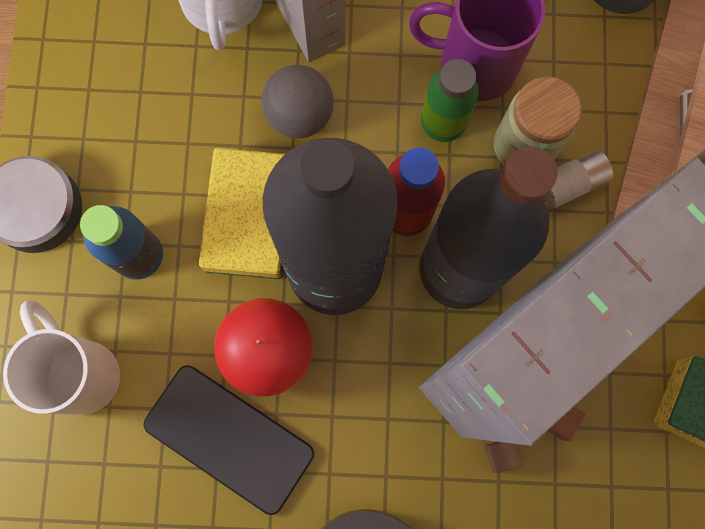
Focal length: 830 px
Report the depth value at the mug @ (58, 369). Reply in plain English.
Looks like 743 mm.

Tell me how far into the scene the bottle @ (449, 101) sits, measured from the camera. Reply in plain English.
Maybe 707 mm.

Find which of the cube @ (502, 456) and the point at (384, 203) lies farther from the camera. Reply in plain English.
My answer is the cube @ (502, 456).

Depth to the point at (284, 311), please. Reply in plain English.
Somewhere near 693 mm.

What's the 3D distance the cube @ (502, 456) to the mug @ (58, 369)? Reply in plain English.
401 mm

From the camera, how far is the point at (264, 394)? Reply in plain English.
The camera is 697 mm from the point at (264, 394).

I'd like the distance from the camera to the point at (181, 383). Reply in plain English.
The camera is 737 mm from the point at (181, 383).

